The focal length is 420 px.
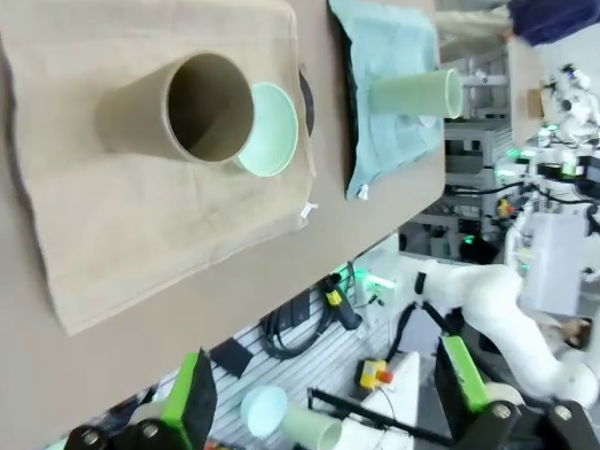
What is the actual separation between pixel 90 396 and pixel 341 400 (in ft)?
1.804

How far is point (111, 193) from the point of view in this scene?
0.404 m

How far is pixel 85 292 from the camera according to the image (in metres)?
0.375

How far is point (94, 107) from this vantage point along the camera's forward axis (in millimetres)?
372

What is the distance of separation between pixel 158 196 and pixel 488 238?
9.112 ft

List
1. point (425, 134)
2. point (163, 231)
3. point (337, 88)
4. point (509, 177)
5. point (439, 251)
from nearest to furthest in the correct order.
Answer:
point (163, 231) < point (337, 88) < point (425, 134) < point (509, 177) < point (439, 251)

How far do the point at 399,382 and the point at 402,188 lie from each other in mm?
700

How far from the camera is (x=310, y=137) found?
1.964 feet

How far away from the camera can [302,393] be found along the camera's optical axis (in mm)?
975

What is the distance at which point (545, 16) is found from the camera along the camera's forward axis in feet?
6.342

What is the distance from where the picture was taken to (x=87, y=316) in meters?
0.401

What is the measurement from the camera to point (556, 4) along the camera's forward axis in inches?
73.38

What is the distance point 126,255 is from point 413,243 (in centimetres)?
294.8

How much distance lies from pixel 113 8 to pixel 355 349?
3.381 ft

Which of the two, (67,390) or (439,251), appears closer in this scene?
(67,390)

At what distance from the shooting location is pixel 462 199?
2608 millimetres

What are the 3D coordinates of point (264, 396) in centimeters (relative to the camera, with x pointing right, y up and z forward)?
(-7.3, -34.8, 79.6)

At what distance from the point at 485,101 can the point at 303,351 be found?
4.385 metres

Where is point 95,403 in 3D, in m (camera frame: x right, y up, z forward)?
(-0.237, -0.208, 0.414)

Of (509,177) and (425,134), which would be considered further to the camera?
(509,177)

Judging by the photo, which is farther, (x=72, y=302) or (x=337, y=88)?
(x=337, y=88)

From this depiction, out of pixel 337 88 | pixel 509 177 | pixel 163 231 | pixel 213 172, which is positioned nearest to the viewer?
pixel 163 231

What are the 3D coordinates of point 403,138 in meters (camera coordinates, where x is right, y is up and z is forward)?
(0.223, 0.186, 0.867)
